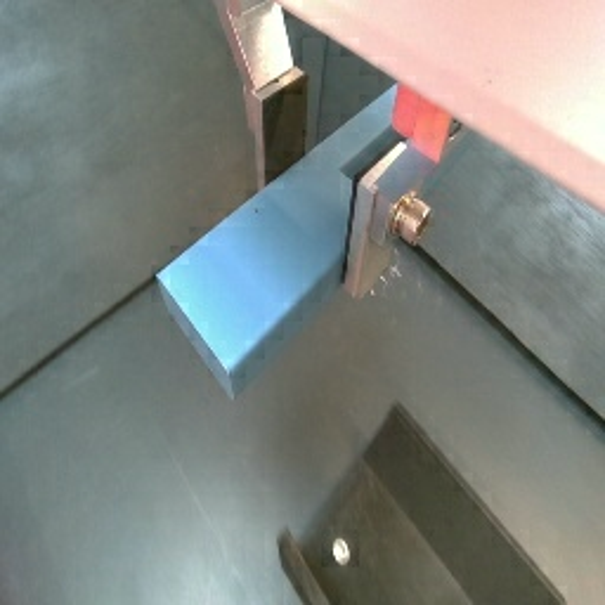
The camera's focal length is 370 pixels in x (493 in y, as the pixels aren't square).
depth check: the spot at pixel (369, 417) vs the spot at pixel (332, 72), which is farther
The farther one is the spot at pixel (332, 72).

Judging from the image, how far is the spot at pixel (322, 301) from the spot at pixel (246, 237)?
I'd say 3.1 centimetres.

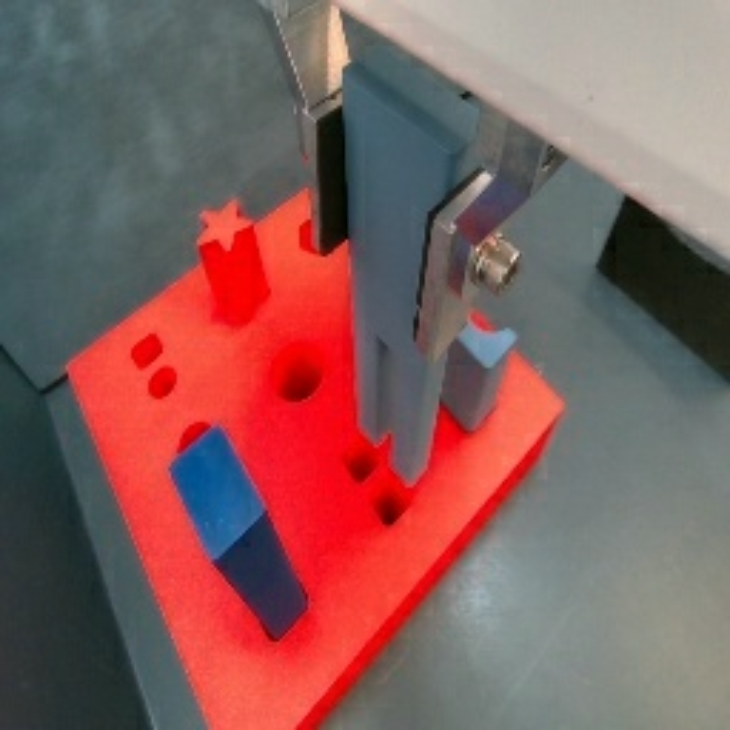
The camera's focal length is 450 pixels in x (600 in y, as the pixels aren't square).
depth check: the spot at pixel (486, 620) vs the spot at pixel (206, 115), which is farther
The farther one is the spot at pixel (206, 115).

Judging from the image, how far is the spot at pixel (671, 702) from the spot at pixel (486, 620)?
I'd say 10.0 centimetres.

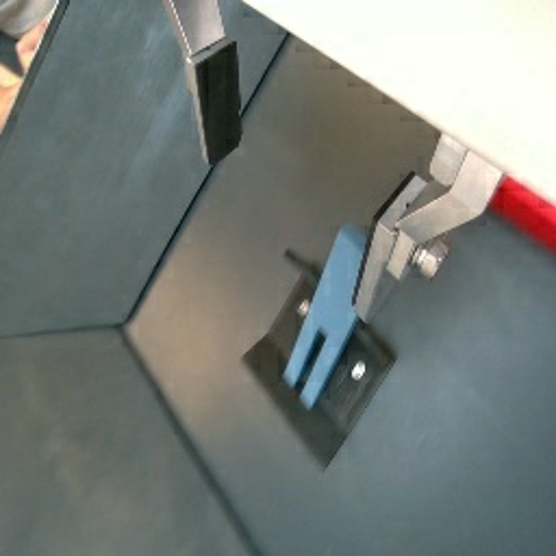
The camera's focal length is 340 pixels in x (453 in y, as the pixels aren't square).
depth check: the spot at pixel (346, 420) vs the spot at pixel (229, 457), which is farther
The farther one is the spot at pixel (229, 457).

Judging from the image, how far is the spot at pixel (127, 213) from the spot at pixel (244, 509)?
I'd say 31.0 centimetres.

